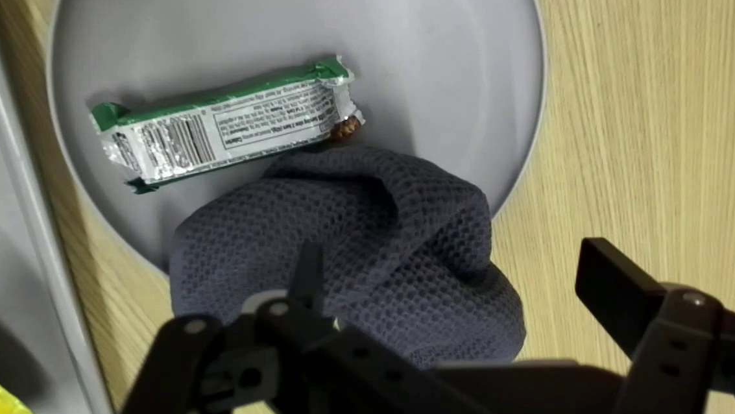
- point (429, 60) z distance from camera: 27.0 centimetres
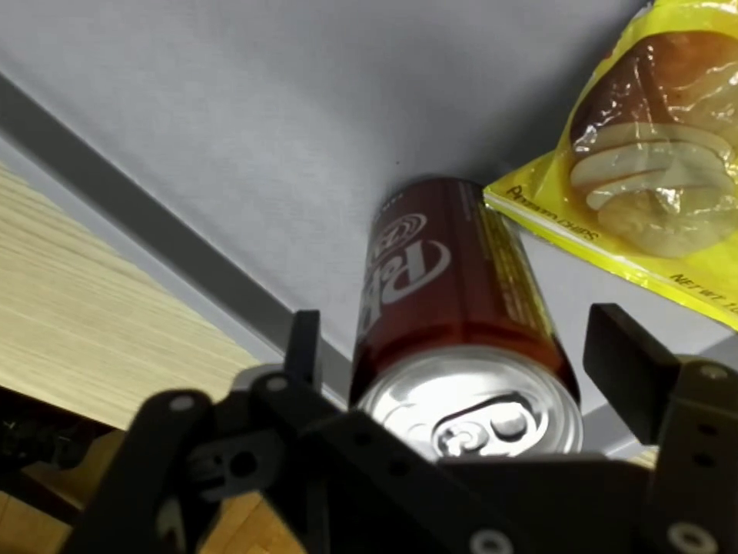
- the yellow chip bag seen at (669, 155) z distance from camera: 15.9 centimetres
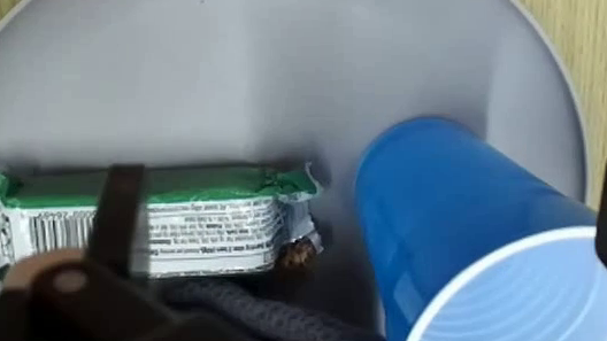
- the green-and-white wrapped bar seen at (210, 229) z distance from camera: 31.8 centimetres
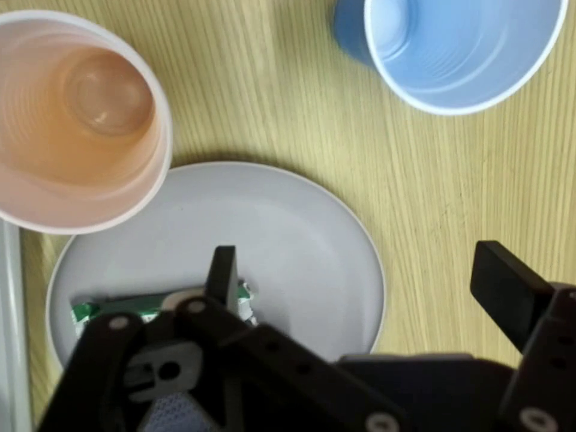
- point (477, 291) z distance from camera: 15.8 centimetres
